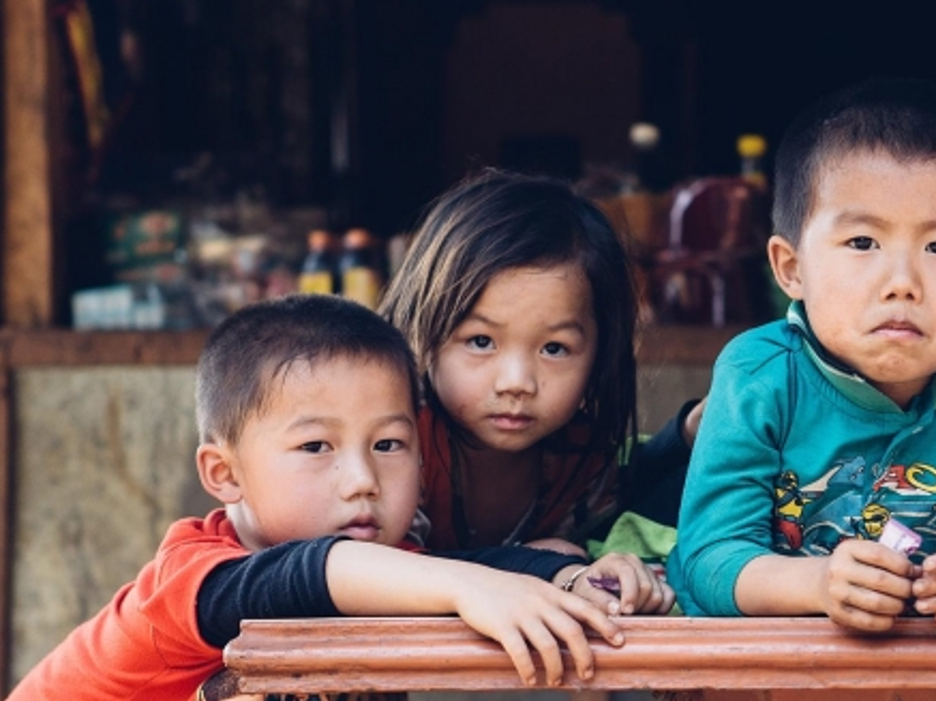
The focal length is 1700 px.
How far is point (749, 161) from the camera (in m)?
4.047
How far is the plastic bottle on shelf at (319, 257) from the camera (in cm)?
385.2
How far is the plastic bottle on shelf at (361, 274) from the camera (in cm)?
379.5
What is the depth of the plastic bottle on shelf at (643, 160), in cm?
432.4
